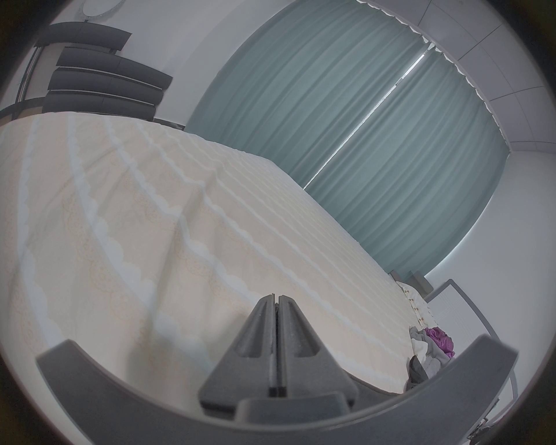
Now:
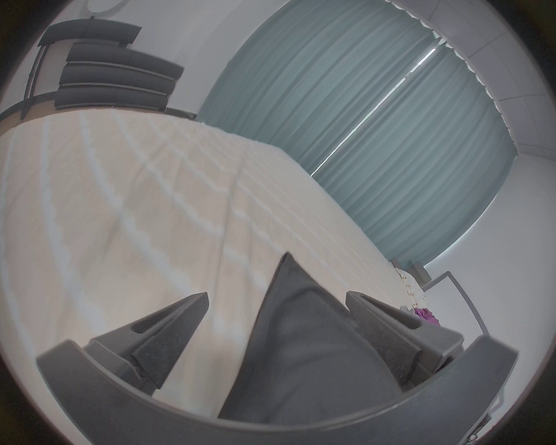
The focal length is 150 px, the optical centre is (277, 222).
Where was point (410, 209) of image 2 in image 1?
[408, 218]
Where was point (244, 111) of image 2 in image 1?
[233, 122]
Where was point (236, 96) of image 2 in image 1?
[225, 107]
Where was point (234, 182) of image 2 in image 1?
[199, 198]
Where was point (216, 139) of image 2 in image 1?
[190, 145]
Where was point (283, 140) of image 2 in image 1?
[274, 151]
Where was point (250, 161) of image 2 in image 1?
[231, 171]
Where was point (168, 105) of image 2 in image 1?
[156, 116]
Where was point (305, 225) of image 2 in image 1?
[300, 252]
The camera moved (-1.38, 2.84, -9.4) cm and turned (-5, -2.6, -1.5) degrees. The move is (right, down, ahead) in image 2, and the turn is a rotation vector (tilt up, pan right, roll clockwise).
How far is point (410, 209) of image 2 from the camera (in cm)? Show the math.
Match in image 1: (408, 218)
Lens distortion: too large to triangulate
Depth ~ 117.4 cm
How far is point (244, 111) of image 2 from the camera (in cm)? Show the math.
Match in image 1: (233, 122)
Lens distortion: too large to triangulate
Depth ~ 137.8 cm
